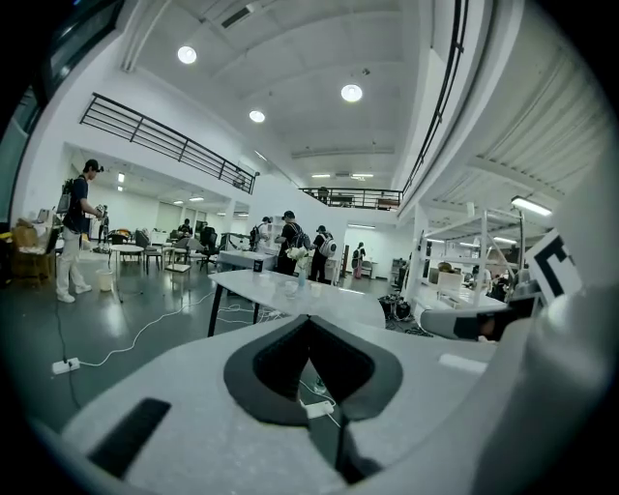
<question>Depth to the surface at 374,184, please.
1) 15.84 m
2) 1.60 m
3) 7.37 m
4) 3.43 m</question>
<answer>3</answer>
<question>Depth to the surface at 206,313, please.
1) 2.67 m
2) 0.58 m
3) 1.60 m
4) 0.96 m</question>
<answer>3</answer>
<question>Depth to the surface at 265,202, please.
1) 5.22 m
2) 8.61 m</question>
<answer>1</answer>
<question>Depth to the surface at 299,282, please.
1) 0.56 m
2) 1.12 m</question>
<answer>2</answer>
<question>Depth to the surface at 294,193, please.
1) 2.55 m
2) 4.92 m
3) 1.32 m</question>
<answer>2</answer>
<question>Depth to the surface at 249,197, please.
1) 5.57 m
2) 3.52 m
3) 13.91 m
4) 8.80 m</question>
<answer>1</answer>
